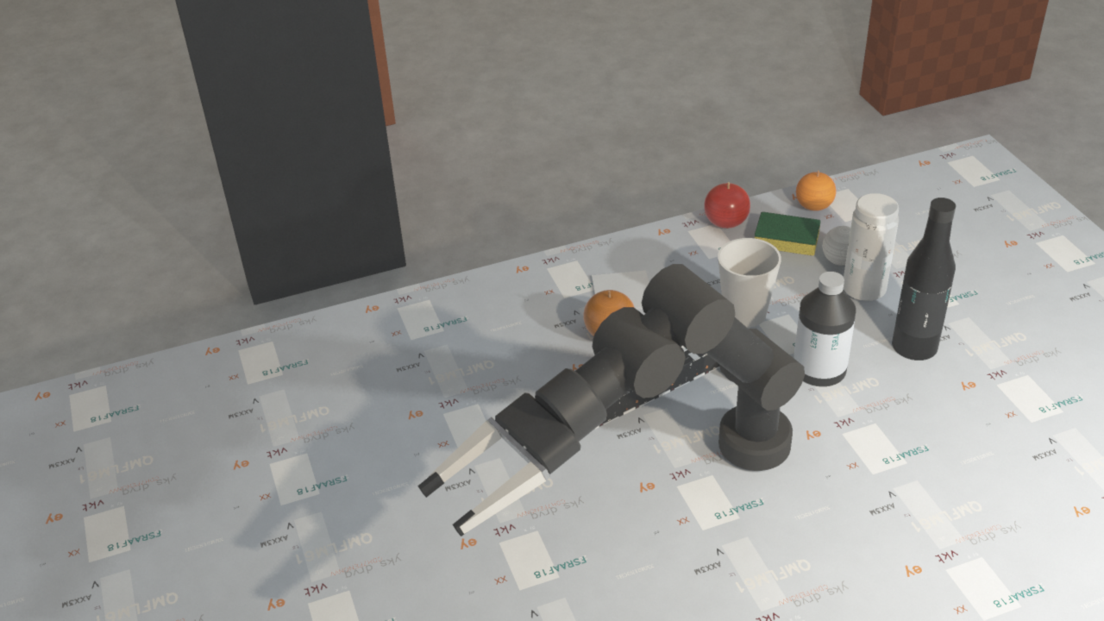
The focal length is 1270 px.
Q: Estimate the distance between the camera and the cup @ (x=746, y=287). In m, please. Return JSON.
A: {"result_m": 1.67}
Q: camera to the bottle @ (x=825, y=331) distance pls
In m, please. Return JSON.
A: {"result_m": 1.58}
Q: I want to know how far the sponge @ (x=788, y=232) is from the camera. In m, please. Return JSON.
A: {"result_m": 1.84}
Q: The ball @ (x=837, y=244) and the point at (x=680, y=270): which is further from the camera? Return JSON.
A: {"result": "ball @ (x=837, y=244)"}
